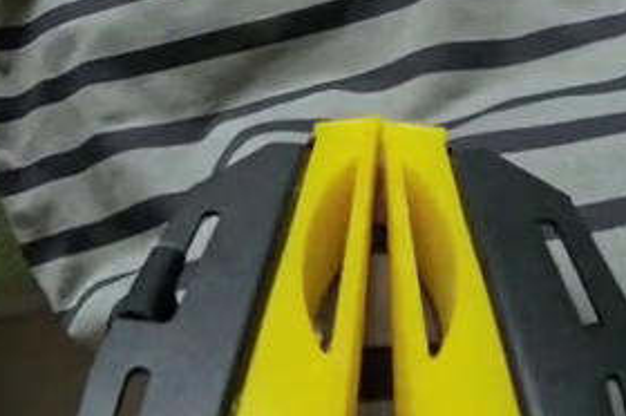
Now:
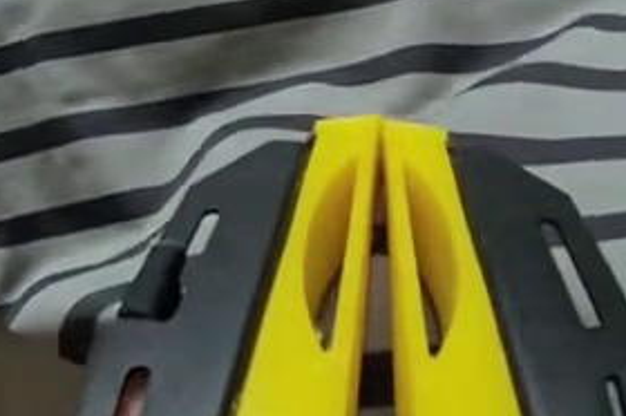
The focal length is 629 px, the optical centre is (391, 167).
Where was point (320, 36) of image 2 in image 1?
[341, 46]
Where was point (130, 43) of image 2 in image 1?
[168, 65]
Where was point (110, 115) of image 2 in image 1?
[149, 131]
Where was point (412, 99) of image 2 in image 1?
[431, 99]
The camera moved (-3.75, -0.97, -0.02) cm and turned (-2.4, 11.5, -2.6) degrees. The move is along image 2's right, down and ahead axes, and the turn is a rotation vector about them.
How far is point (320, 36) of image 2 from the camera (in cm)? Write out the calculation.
Match in image 1: (341, 46)
Lens distortion: small
With the camera's turn undone = (341, 46) rotated by (2.4, -11.5, 2.6) degrees = (216, 8)
Disparity in x = 216 − 320 = -104 px
Pixels from centre = 216 − 391 = -175 px
Depth = (focal length × move right − pixels from centre × move ahead) / disparity = (629 × (-3.75) − (-175) × (-0.02)) / (-104) = (-2358.75 − 3.5) / (-104) = -2362.25 / (-104) = 22.7 cm
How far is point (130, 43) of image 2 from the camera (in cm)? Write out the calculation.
Match in image 1: (168, 65)
Lens distortion: too large to triangulate
Depth by eye ≈ 21.5 cm
